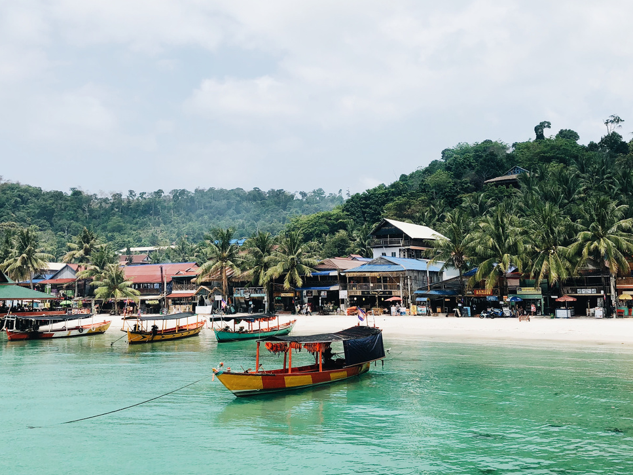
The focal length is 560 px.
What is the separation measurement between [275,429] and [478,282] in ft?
146

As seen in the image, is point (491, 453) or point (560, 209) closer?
point (491, 453)

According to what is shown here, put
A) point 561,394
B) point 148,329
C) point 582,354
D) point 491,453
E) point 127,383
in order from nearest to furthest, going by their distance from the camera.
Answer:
point 491,453 < point 561,394 < point 127,383 < point 582,354 < point 148,329

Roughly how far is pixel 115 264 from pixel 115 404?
5813 centimetres

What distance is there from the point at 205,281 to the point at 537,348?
46486mm

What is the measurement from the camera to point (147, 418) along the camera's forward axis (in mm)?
21174

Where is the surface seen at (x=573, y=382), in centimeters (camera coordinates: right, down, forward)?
(1189, 672, 2586)

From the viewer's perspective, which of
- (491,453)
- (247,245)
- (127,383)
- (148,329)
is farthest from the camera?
(247,245)

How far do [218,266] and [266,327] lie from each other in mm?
19503

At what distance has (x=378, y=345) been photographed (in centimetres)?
2887

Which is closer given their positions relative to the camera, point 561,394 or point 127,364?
point 561,394

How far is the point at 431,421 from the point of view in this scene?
20169 mm

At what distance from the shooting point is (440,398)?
77.3ft

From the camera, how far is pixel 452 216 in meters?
64.0

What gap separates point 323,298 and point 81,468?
54420 mm

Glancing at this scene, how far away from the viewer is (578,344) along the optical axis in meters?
39.0

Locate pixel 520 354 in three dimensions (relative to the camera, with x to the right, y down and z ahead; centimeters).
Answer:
(1297, 741, 3542)

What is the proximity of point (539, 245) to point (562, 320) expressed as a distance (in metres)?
7.25

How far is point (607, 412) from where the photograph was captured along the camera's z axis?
2052 centimetres

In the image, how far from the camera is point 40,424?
20.7 m

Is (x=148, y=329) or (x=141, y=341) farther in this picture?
(x=148, y=329)

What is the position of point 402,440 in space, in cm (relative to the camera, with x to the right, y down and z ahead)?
(275, 651, 1803)

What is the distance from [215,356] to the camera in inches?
1494
